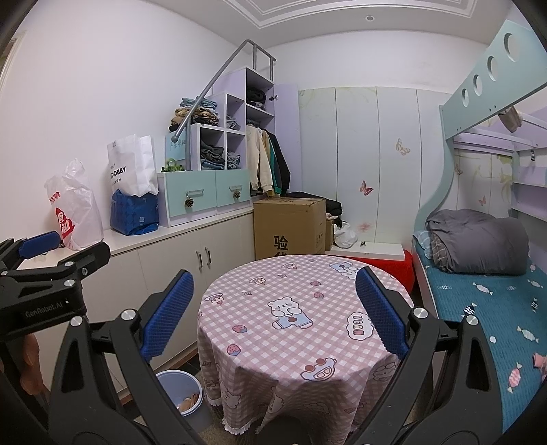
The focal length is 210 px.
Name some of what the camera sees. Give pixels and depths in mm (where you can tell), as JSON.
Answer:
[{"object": "bunk bed", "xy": [485, 301]}, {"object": "round table", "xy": [301, 308], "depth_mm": 472}]

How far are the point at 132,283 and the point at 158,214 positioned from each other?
439mm

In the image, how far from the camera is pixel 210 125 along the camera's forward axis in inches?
49.57

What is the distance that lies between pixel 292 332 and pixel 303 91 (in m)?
2.119

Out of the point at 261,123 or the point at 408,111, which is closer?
the point at 408,111

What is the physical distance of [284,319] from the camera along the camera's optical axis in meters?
0.430

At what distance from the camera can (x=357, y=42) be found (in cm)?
153.4

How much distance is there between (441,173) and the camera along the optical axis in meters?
1.430

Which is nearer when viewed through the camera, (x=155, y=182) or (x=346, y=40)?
(x=155, y=182)

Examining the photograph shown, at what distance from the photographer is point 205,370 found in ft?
1.376

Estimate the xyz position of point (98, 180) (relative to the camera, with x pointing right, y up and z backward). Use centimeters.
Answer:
(-103.9, 17.9, -91.1)

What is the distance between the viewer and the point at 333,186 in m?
1.928

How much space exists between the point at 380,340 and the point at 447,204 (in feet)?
5.793

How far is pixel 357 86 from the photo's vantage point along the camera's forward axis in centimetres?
165.6

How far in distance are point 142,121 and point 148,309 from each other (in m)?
1.495

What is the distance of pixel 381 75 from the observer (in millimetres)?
1527

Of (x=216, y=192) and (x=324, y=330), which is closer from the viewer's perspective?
(x=324, y=330)

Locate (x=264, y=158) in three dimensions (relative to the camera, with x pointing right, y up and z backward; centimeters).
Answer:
(-8.4, 41.8, -164.5)
